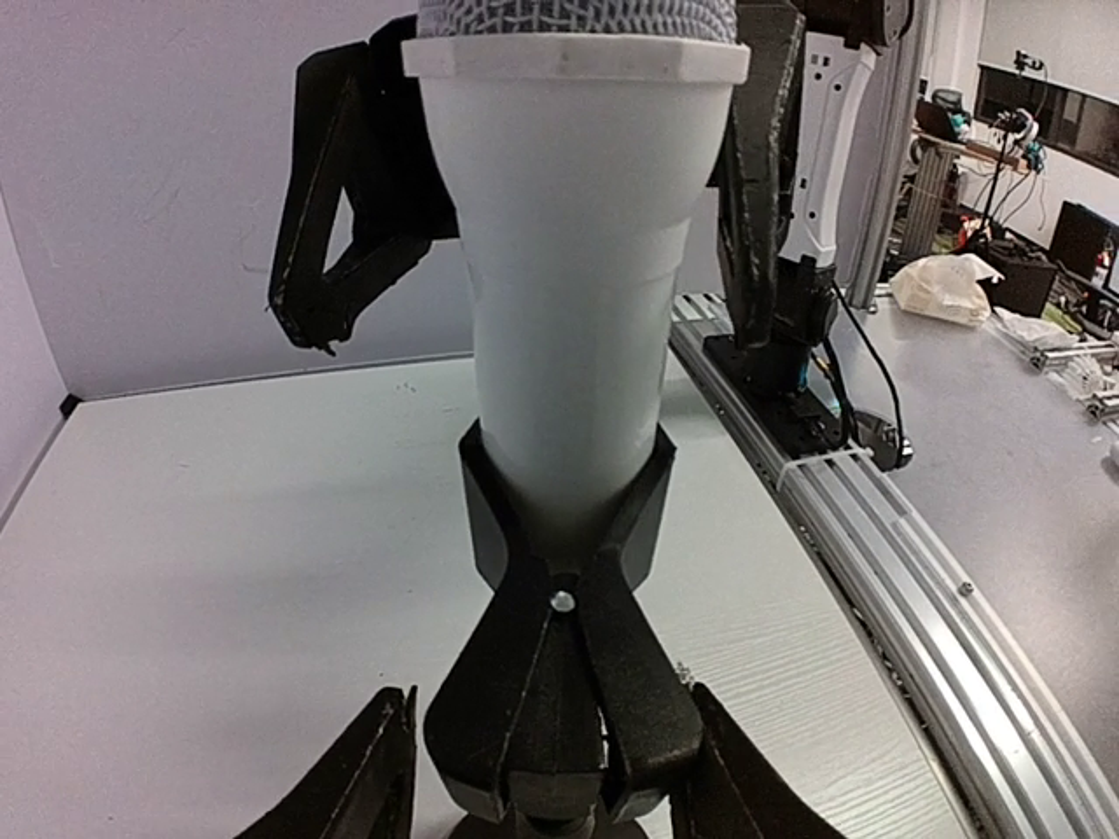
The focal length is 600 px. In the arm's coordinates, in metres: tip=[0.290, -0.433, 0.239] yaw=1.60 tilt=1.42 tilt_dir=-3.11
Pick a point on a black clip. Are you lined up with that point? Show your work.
Black clip: at (514, 696)
Going straight down, the gripper lands at: (541, 717)
Gap right in the picture ≈ -0.003 m
Gap up in the picture ≈ -0.003 m
Picture right, in the arm's axes = (cos(yaw), sin(yaw)) = (cos(1.60), sin(1.60)) = (-0.029, 1.000)
Picture up, in the arm's axes = (-sin(yaw), cos(yaw)) = (-1.000, -0.029)
Move = gap right × picture right + gap up × picture up = -0.003 × (-0.029, 1.000) + (-0.003) × (-1.000, -0.029) = (0.003, -0.003) m
Goal = tip + move = (0.290, -0.433) + (0.003, -0.003) = (0.293, -0.436) m
Length of the move = √(0.003² + (-0.003)²) = 0.004 m
Lined up (within 0.02 m)? 0.004 < 0.02, so yes
